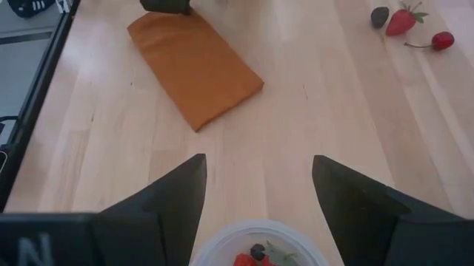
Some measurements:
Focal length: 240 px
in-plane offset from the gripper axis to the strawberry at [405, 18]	Right by 8.7 inches, then up by 3.4 inches
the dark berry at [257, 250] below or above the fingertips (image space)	Below
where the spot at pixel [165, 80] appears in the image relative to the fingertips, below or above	Above
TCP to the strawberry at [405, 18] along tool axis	10.5 inches
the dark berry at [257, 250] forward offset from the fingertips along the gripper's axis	3.3 inches
